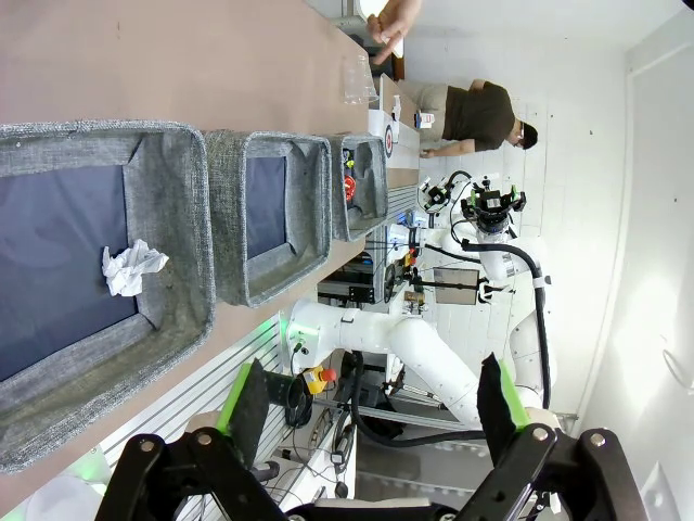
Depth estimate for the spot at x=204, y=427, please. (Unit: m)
Around 0.099 m.

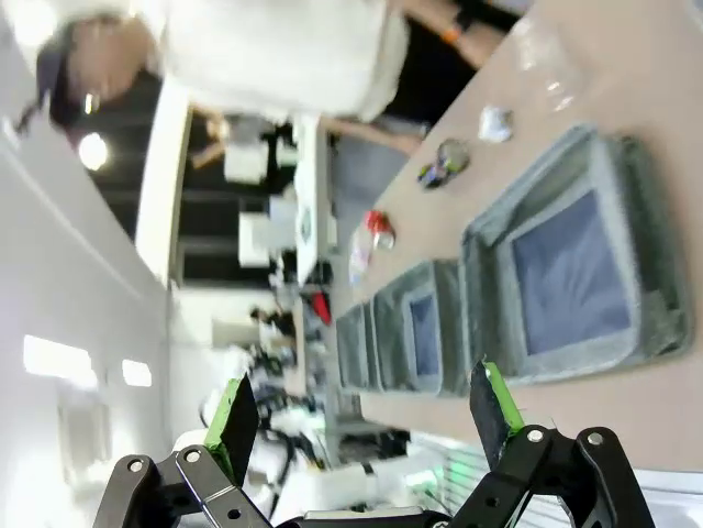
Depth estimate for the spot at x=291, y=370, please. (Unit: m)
Around 2.725 m.

